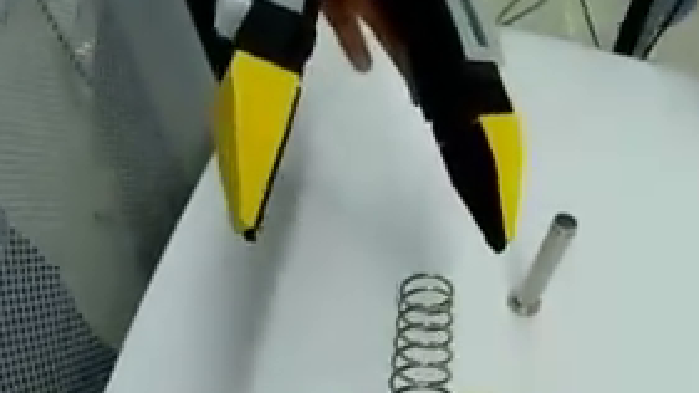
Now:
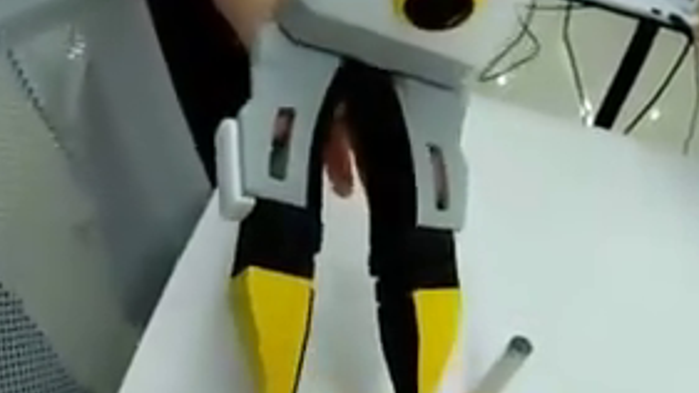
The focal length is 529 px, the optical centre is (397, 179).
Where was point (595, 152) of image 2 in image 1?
[615, 71]
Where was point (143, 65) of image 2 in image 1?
out of view
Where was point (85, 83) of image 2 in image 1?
out of view
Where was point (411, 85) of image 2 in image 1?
out of view
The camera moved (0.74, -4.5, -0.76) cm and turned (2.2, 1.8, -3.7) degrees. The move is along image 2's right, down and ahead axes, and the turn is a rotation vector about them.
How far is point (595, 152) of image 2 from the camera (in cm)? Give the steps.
In image 1: (615, 71)
Lens distortion: too large to triangulate
Depth by eye ~ 51.9 cm
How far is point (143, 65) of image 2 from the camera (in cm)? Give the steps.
In image 1: out of view, so can't triangulate
Depth by eye ~ 28.0 cm
